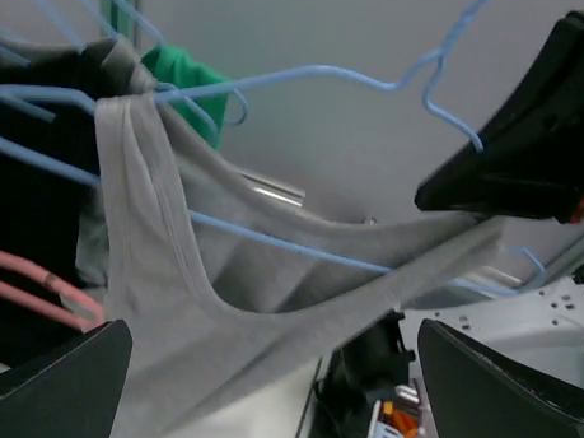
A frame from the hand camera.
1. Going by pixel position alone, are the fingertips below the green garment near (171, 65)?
Yes
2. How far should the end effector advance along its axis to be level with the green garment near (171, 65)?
27.5 centimetres
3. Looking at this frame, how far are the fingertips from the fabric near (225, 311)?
21.5 centimetres
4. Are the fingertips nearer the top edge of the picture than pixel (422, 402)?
Yes
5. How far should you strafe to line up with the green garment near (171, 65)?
Left: 7.9 centimetres
